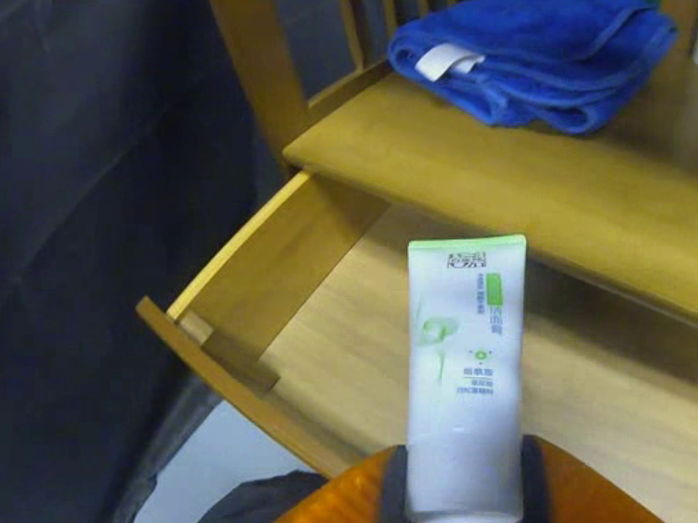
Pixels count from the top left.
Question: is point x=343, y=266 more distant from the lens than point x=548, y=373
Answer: yes

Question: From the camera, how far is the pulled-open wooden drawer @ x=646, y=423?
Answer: roughly 22.9 cm

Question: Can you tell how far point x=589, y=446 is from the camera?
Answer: roughly 23.3 cm

